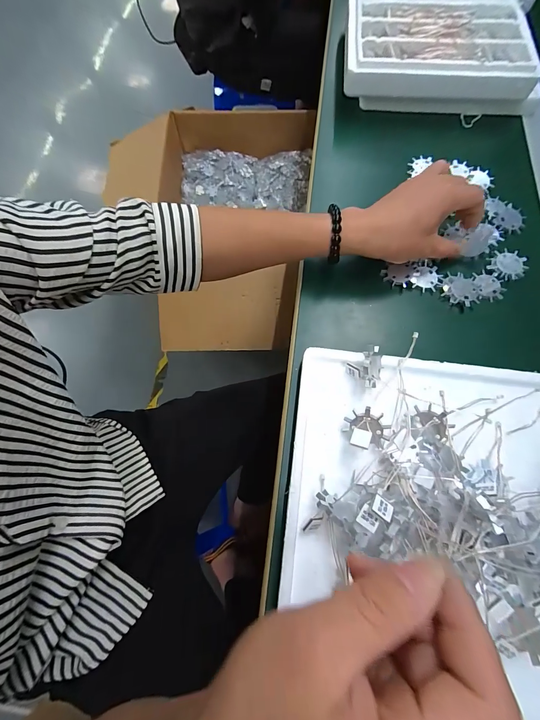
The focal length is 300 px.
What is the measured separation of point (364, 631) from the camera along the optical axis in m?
0.114

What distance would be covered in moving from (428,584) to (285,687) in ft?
0.221

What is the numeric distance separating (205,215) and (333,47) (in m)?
0.509

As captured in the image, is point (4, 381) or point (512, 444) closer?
point (4, 381)

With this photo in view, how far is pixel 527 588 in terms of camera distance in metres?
0.237

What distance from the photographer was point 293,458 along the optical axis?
0.889 ft

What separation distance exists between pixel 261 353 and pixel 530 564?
2.923ft

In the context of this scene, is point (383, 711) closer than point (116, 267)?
Yes

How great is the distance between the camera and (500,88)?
1.349 feet

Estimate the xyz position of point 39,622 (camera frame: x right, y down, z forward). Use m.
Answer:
(-0.231, 0.263, 0.301)

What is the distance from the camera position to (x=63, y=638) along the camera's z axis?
1.082 feet

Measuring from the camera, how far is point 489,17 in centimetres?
43.6

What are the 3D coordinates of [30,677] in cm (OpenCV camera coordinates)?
(-23.4, 31.0, 29.3)

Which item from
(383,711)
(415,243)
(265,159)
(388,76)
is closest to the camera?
(383,711)

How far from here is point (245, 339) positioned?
0.650 metres

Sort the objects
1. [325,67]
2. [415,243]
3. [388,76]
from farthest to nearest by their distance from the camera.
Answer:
1. [325,67]
2. [388,76]
3. [415,243]

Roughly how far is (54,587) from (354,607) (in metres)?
0.344

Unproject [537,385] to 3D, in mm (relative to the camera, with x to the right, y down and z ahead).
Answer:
(257, 25, 288)

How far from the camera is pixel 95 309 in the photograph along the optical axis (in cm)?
97.5

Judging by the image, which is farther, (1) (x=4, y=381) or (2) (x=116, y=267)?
(2) (x=116, y=267)

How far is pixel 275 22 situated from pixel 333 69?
1.430 ft

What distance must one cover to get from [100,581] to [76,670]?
78mm

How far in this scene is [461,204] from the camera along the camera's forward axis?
300 mm
